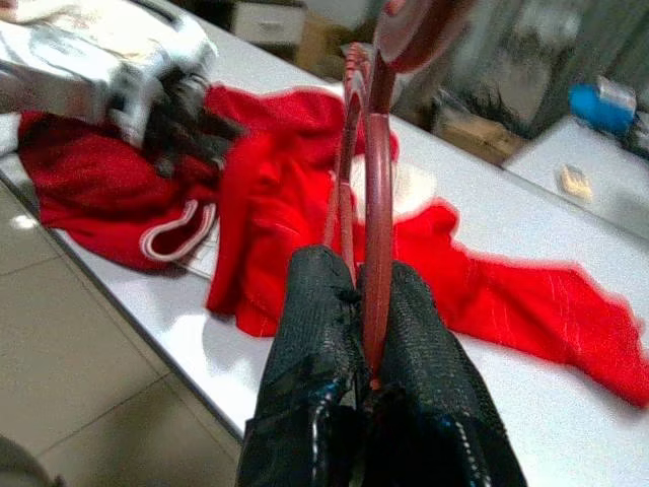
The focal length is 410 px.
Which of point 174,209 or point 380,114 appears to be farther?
point 174,209

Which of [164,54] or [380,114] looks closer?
[380,114]

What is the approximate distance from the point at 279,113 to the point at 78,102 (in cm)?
23.4

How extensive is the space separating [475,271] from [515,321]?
0.07 metres

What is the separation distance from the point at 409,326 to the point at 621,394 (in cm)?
45.0

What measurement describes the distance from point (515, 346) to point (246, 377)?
0.882 feet

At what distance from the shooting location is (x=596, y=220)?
2.521 ft

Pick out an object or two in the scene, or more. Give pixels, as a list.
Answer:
- hanger (370,171)

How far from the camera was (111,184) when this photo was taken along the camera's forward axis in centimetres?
34.7

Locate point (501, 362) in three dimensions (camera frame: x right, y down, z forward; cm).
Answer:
(17.3, 11.7, 39.7)

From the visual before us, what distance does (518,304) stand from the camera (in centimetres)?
44.1

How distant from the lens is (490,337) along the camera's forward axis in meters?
0.41

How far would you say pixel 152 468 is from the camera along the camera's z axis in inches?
34.07

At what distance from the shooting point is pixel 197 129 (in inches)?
14.95

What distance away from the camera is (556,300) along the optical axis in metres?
0.47

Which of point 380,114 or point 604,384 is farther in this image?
point 604,384

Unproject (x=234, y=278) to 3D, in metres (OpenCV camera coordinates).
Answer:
(-0.069, 0.030, 0.333)

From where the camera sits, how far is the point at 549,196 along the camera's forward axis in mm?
803
